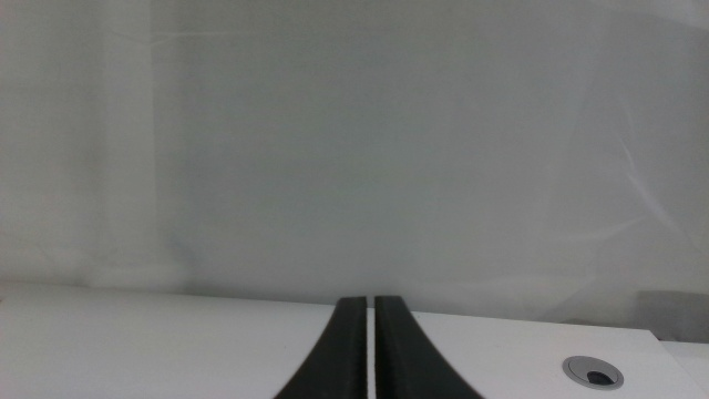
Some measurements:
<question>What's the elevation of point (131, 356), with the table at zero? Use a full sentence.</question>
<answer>Point (131, 356) is 0.0 cm above the table.</answer>
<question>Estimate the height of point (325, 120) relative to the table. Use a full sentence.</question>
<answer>Relative to the table, the height of point (325, 120) is 22.3 cm.</answer>
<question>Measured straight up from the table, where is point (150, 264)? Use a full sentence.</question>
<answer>Point (150, 264) is 3.1 cm above the table.</answer>
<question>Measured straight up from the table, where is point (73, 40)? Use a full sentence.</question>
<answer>Relative to the table, the height of point (73, 40) is 29.6 cm.</answer>
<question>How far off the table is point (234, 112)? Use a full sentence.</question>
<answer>Measured up from the table, point (234, 112) is at 22.7 cm.</answer>
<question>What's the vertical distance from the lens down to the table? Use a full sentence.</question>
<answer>The lens's height over the table is 28.7 cm.</answer>
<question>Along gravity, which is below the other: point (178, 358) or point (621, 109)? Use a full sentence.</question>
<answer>The one that's lower is point (178, 358).</answer>
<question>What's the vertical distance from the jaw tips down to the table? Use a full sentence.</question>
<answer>To bring its tips level with the table, the hand must descend 22.5 cm.</answer>
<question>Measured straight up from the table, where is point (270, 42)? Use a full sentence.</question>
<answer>Relative to the table, the height of point (270, 42) is 30.3 cm.</answer>
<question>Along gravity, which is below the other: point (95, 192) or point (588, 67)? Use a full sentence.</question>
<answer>The one that's lower is point (95, 192).</answer>
